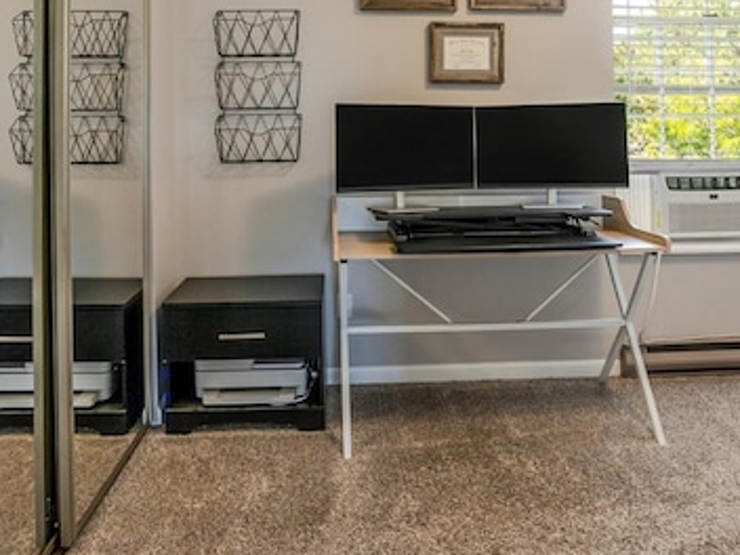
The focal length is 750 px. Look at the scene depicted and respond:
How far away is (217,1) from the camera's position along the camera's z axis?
3250 millimetres

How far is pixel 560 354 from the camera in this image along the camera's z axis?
3412mm

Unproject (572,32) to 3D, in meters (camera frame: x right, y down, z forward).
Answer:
(0.91, -1.09, 3.26)

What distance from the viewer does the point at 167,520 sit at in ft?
7.20

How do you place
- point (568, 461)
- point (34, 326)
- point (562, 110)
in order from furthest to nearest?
point (562, 110) → point (568, 461) → point (34, 326)

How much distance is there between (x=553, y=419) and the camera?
289cm

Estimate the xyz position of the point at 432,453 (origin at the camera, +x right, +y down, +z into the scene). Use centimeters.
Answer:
(22, 61, 261)

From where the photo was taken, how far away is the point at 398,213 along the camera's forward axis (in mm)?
2851

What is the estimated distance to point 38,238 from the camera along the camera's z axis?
1.90m

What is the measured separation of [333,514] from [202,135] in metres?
1.81

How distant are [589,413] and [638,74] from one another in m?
1.60

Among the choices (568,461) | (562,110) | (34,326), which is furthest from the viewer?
(562,110)

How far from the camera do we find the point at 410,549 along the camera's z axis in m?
1.96

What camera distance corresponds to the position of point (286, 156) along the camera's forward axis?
3.30m

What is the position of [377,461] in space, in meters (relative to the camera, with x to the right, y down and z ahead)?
(0.03, 0.62, 2.56)

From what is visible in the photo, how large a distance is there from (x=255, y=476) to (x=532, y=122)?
5.60 ft

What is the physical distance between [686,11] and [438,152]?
1459 millimetres

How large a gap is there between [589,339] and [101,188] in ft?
7.19

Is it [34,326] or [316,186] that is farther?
[316,186]

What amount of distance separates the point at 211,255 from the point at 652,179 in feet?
6.80

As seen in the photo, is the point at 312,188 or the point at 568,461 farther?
the point at 312,188

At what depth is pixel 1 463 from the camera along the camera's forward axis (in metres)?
1.77

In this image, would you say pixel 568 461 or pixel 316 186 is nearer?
pixel 568 461
